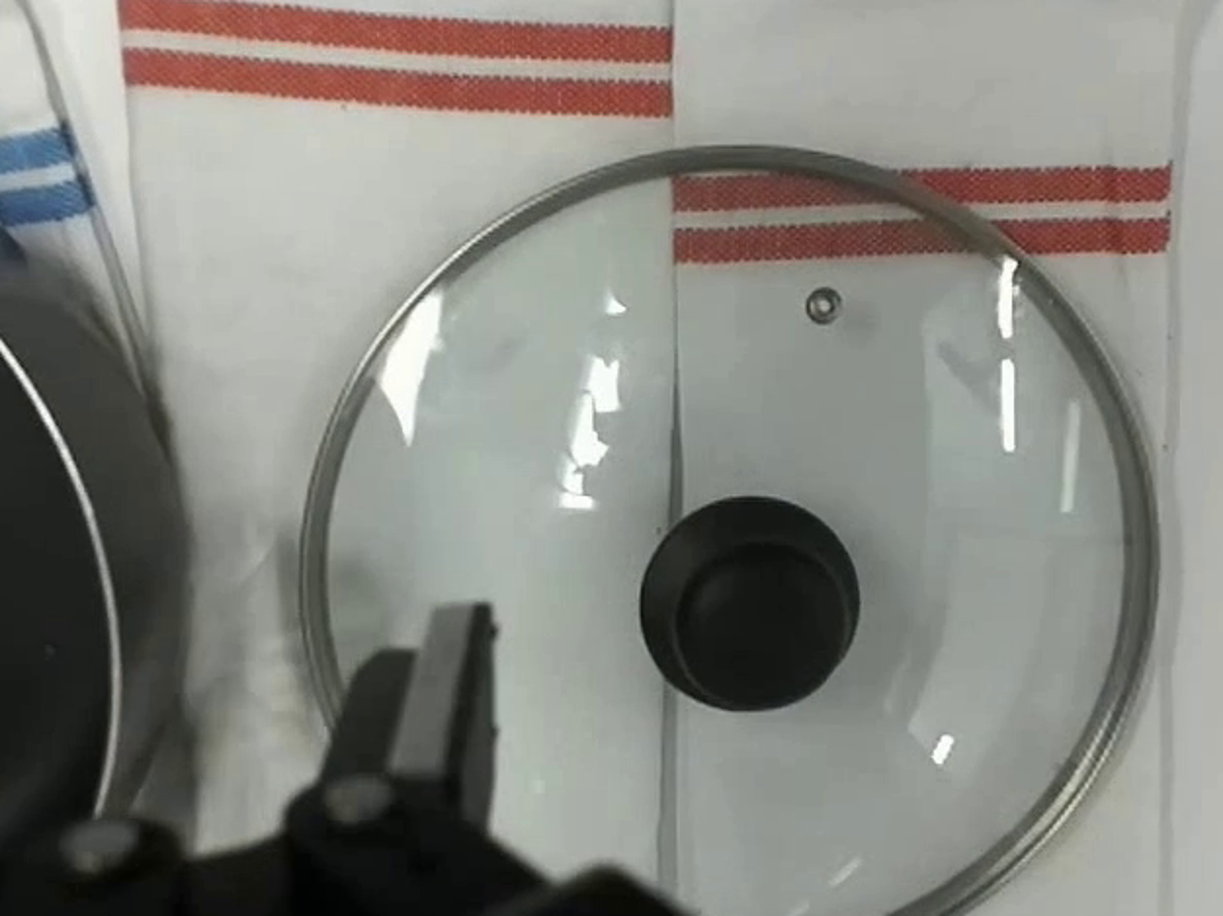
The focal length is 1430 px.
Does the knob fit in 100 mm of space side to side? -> Yes
